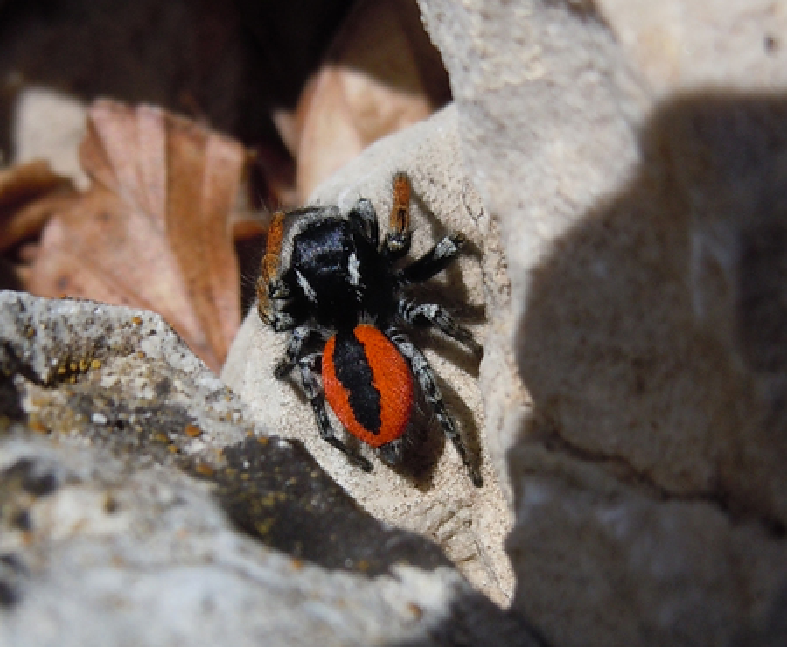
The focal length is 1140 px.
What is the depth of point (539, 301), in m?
0.030
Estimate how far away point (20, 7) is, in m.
0.053
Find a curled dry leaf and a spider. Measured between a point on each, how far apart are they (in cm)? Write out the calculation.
Curled dry leaf: at (151, 226), depth ~ 4.6 cm
Spider: at (359, 320), depth ~ 4.0 cm
Gap across the image ~ 0.9 cm
Depth gap = 4.6 - 4.0 = 0.6 cm
Straight-line distance = sqrt(gap across the image**2 + depth gap**2) = sqrt(0.9**2 + 0.6**2) = 1.1 cm
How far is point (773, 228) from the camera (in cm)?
2.5
